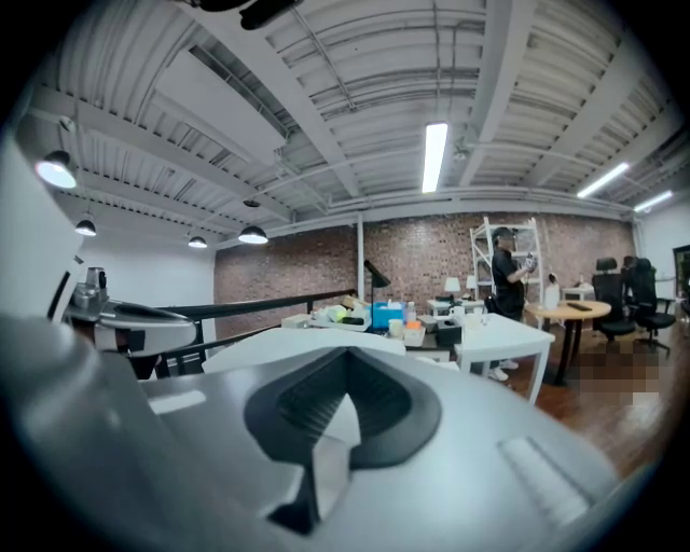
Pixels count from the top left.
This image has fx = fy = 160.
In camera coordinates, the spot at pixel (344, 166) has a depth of 2.22 m.
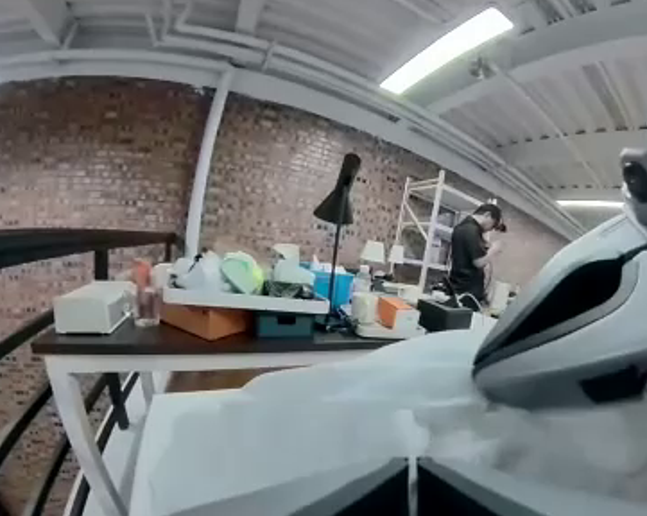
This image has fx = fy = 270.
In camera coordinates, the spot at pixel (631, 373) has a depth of 0.04 m.
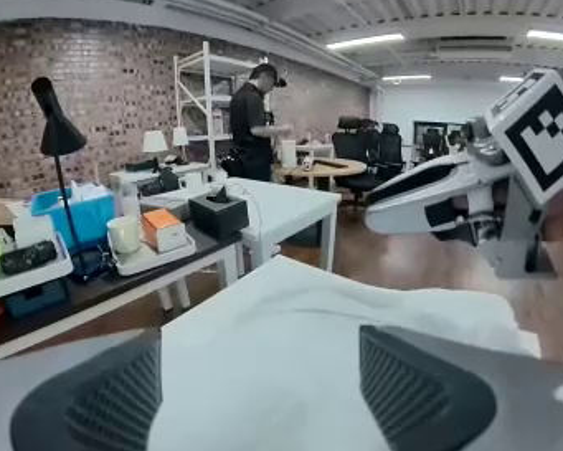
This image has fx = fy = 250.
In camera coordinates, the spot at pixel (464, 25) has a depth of 2.72 m.
